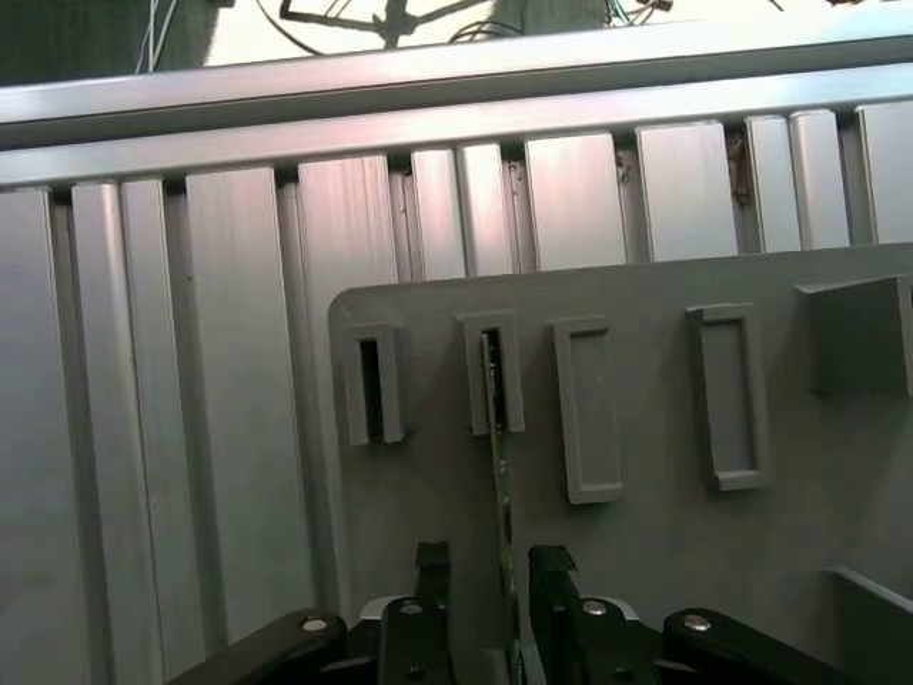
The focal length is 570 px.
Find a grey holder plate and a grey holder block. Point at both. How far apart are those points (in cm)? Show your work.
Grey holder plate: pixel (676, 453), depth ≈ 18.7 cm
Grey holder block: pixel (723, 331), depth ≈ 17.9 cm
Gap in the image plane ≈ 4.2 cm
Depth gap = 18.7 - 17.9 = 0.8 cm
Total distance = sqrt(gap in the image plane^2 + depth gap^2) = sqrt(4.2^2 + 0.8^2) = 4.3 cm
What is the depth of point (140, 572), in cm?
19.3
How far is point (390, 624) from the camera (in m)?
0.104
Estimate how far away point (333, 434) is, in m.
0.194
